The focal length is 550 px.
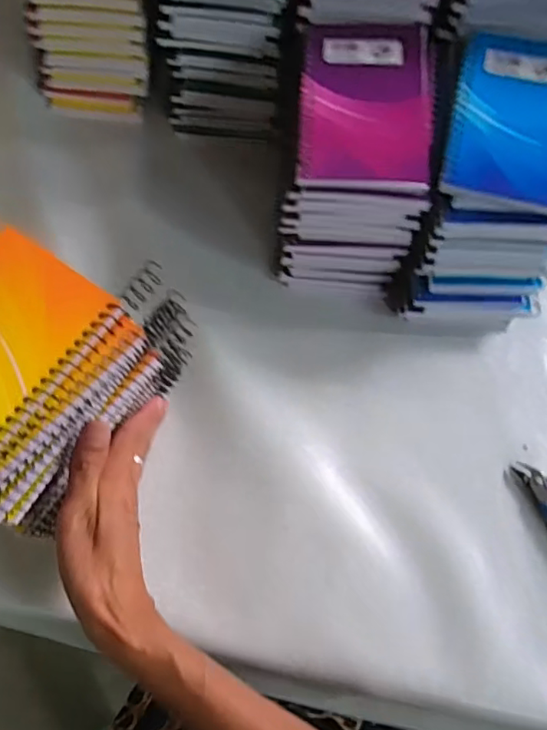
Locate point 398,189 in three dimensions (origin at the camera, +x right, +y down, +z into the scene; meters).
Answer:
(0.076, -0.106, 0.386)

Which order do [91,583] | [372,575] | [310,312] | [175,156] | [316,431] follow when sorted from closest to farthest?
[91,583], [372,575], [316,431], [310,312], [175,156]

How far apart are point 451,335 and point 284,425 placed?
156mm

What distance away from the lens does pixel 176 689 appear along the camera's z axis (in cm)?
25.4

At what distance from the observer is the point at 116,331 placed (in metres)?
0.285

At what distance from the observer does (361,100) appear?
1.372ft

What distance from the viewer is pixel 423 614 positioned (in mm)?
368

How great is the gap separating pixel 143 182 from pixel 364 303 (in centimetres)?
21.7

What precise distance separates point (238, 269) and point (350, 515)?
0.222 m

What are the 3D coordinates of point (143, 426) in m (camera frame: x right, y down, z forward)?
(-0.084, 0.040, 0.345)

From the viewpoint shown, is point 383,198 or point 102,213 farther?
point 102,213

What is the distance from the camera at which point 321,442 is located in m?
0.413

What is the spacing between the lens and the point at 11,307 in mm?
277

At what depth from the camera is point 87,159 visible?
0.513m

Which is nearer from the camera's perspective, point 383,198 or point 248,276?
point 383,198

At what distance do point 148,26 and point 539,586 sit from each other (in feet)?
1.669

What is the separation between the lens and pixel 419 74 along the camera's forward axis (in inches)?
16.75

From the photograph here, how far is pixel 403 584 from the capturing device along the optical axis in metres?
0.375

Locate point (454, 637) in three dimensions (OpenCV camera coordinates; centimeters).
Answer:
(12.3, 18.6, 36.3)

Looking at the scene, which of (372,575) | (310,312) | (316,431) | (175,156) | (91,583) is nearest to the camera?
(91,583)

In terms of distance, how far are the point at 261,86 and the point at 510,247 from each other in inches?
9.62

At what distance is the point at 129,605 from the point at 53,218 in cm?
34.9

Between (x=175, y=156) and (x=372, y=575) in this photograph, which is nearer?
(x=372, y=575)
